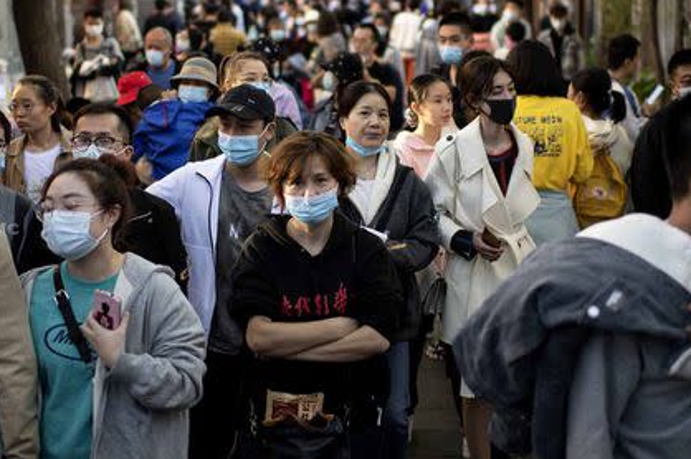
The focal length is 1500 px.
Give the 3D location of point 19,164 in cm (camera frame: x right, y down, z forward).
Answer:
(-168, -33, 765)

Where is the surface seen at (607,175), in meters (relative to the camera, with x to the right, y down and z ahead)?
(1.46, -0.30, 8.39)

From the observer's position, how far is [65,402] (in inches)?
184

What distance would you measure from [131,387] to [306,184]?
1.08 metres

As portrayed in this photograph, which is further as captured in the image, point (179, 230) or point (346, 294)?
point (179, 230)

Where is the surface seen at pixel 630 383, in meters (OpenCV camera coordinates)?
(0.67, 0.36, 3.57)

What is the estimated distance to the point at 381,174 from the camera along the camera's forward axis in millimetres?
6814

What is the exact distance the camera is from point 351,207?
18.6 feet

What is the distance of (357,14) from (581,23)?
21.1ft

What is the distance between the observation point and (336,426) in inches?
206

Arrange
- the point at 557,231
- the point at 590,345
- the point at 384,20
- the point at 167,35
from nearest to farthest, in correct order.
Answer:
the point at 590,345, the point at 557,231, the point at 167,35, the point at 384,20

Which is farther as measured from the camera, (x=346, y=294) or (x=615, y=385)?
(x=346, y=294)

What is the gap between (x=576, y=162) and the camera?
7.78 metres

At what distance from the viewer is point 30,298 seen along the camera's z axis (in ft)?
15.7

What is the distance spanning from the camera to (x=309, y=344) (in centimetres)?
516

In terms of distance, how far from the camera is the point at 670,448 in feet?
11.9

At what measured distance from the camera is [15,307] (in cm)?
465

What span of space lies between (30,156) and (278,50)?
23.6 ft

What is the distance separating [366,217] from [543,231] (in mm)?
1336

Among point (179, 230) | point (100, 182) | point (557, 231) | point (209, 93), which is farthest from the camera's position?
point (209, 93)

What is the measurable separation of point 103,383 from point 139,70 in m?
9.58

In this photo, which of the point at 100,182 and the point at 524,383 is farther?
the point at 100,182

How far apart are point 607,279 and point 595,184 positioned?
15.9 feet
